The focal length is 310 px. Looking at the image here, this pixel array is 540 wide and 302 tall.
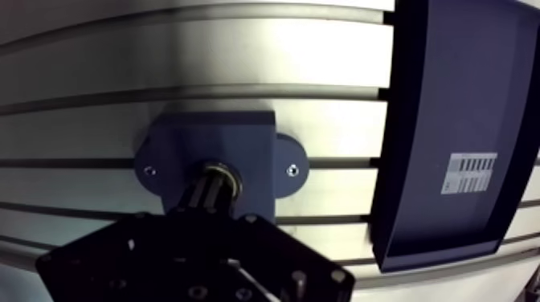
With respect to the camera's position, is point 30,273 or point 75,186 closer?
point 75,186

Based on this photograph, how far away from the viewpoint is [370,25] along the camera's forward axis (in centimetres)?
16.6

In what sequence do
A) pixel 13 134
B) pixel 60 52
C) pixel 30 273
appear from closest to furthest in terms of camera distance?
pixel 60 52 → pixel 13 134 → pixel 30 273

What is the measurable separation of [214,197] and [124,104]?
0.096 m

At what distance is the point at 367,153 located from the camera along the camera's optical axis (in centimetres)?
20.5

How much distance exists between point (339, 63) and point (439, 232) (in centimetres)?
17.1

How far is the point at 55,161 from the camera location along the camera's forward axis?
0.214 metres

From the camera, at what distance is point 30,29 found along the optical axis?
15.8 centimetres

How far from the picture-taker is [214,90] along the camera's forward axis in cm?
19.1

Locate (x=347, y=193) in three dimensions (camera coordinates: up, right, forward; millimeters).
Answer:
(-25, 59, 221)

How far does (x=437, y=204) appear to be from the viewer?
0.219m

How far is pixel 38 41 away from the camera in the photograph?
0.169 meters

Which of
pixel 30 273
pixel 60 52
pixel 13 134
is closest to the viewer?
pixel 60 52

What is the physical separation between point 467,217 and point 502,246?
0.104 meters

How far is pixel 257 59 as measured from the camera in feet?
0.580

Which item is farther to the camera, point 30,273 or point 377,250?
point 30,273

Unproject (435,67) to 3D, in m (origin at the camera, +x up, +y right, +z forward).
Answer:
(0.060, 0.109, 0.171)

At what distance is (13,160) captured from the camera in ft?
0.700

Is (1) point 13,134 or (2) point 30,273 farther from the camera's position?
(2) point 30,273

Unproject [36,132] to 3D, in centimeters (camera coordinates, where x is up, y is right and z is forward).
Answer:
(2.2, -18.4, 19.5)

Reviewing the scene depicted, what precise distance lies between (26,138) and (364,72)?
26.2cm

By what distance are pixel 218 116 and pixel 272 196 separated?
0.194 ft

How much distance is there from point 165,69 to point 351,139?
0.421 ft
